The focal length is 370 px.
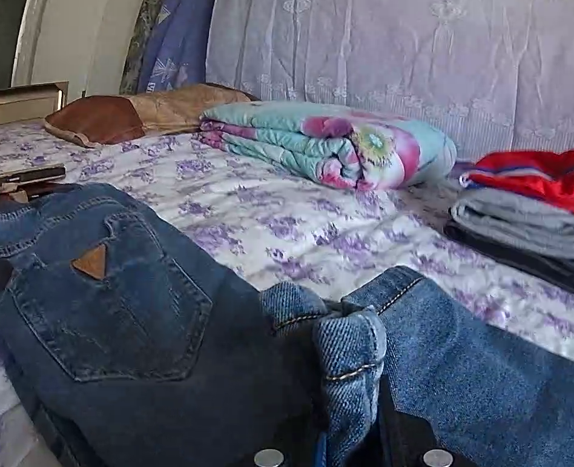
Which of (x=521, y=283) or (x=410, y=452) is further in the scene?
(x=521, y=283)

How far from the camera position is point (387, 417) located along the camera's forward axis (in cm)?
8.4

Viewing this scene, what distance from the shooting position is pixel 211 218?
0.390 meters

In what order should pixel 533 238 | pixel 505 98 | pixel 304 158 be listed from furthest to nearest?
pixel 505 98 → pixel 304 158 → pixel 533 238

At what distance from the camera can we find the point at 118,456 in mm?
115

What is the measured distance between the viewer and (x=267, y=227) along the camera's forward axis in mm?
384

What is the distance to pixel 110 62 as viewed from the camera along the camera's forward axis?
5.030ft

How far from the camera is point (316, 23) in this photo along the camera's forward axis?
98.1cm

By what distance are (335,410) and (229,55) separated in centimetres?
127.6

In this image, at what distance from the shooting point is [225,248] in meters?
0.321

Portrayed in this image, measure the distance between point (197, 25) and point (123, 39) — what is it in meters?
0.487

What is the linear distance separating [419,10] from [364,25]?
160mm

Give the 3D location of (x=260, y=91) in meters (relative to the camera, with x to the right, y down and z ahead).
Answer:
(-0.100, -0.461, 1.154)

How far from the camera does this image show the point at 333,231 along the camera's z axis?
1.408 ft

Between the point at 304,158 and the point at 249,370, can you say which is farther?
the point at 304,158

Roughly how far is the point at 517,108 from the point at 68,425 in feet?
3.174

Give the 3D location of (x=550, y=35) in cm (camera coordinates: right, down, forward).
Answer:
(59.1, -51.8, 64.1)

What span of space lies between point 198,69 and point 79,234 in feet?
4.236

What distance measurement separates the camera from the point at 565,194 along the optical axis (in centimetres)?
40.8

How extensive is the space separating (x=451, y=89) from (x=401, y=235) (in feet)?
1.879

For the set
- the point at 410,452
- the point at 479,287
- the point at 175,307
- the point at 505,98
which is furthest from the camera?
the point at 505,98

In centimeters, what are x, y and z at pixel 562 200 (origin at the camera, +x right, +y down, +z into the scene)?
(37.2, -6.2, 41.2)

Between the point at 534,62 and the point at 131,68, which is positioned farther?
the point at 131,68
